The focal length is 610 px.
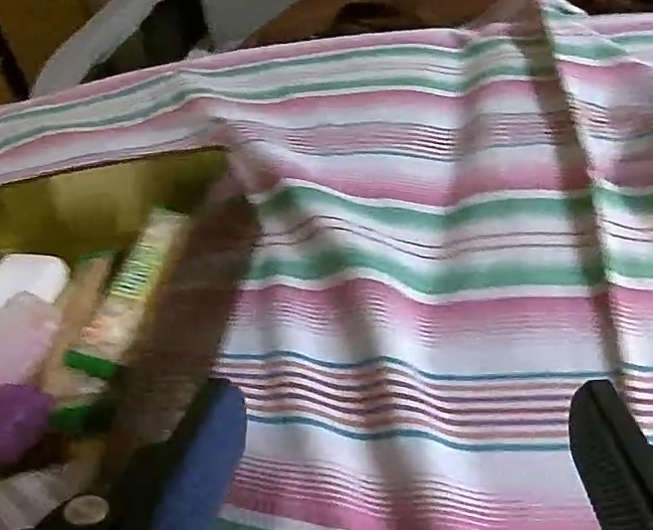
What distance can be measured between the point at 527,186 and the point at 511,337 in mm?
96

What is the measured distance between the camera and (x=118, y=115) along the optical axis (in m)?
0.505

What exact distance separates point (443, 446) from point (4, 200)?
0.325 meters

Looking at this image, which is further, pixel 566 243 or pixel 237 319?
pixel 237 319

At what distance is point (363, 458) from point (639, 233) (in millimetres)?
161

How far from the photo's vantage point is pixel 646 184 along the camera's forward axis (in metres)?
0.279

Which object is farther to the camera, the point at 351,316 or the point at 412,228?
the point at 412,228

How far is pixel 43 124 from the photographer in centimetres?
55.4

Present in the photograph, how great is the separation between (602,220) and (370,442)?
142 millimetres

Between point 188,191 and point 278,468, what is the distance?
16.8 centimetres

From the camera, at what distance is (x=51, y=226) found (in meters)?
0.378

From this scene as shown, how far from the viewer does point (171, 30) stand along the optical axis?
1112 mm

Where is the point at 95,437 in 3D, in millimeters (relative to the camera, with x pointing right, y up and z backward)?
(-108, -80, -263)

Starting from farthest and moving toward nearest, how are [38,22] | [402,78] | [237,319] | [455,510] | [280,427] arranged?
[38,22], [402,78], [237,319], [280,427], [455,510]

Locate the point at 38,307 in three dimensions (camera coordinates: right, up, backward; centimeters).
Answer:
(-15.5, -2.4, -30.3)

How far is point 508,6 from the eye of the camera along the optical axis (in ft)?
1.530

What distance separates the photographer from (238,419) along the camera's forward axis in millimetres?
120

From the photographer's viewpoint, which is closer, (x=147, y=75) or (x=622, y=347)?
(x=622, y=347)

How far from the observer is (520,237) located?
0.277m

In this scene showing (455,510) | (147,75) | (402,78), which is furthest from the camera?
(147,75)

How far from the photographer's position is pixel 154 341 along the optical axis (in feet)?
0.743

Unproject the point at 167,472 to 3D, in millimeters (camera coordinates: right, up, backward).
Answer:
(-26, -34, -93)

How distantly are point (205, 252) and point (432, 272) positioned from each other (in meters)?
0.105
